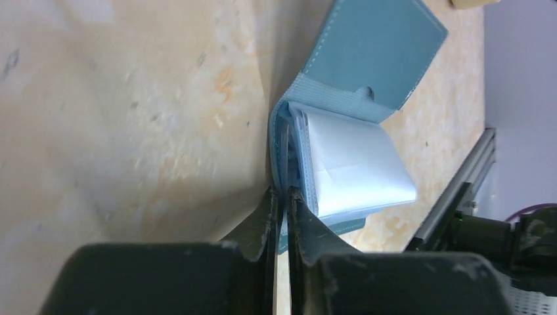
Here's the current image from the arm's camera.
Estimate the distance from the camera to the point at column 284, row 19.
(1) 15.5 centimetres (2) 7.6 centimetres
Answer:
1
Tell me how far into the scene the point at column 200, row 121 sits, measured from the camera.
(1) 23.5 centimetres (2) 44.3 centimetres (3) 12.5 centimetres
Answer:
3
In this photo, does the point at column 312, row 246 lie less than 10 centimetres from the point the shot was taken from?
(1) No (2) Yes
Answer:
2
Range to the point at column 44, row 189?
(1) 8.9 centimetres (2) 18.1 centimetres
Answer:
1
